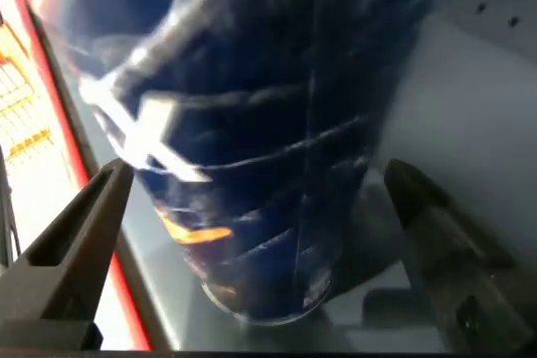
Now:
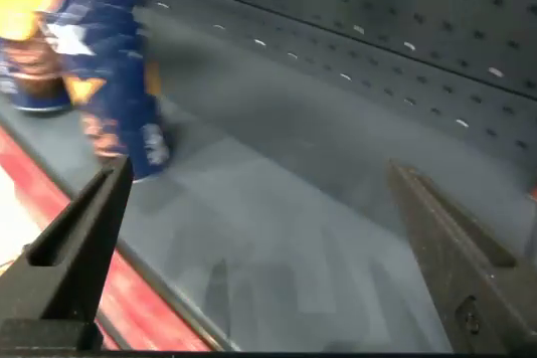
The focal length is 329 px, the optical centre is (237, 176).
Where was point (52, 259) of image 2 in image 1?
on the gripper
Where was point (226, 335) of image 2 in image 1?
out of view
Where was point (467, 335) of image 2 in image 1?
on the gripper
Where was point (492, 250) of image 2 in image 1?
on the gripper
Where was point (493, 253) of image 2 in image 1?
on the gripper
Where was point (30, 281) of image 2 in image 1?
on the gripper
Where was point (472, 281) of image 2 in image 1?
on the gripper
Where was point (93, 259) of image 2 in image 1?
on the gripper
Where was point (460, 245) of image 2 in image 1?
on the gripper
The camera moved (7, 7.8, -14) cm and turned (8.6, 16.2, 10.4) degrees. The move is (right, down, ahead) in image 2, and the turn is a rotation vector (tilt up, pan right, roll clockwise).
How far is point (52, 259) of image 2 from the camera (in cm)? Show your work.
In image 1: it moves with the camera, so can't triangulate
Estimated depth ≈ 8.1 cm
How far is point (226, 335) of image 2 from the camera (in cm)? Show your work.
In image 1: out of view, so can't triangulate
Estimated depth ≈ 21.1 cm
